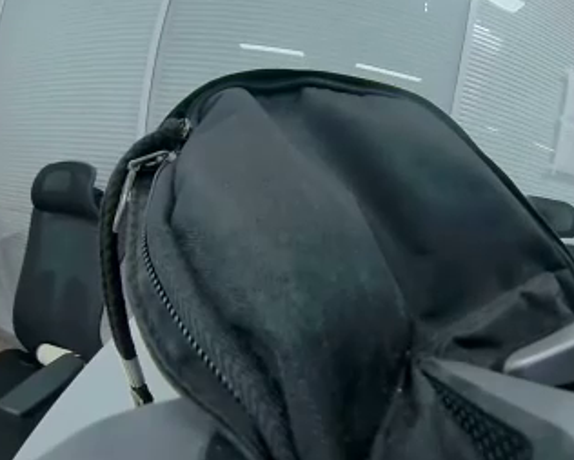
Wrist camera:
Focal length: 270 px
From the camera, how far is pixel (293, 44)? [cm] I'd estimate 83.5 centimeters.
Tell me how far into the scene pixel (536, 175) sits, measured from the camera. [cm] Pixel (536, 175) sits about 80.0 centimeters away.
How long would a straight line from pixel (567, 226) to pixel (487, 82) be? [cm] About 68.5 centimeters.
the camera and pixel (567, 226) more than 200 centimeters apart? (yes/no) no
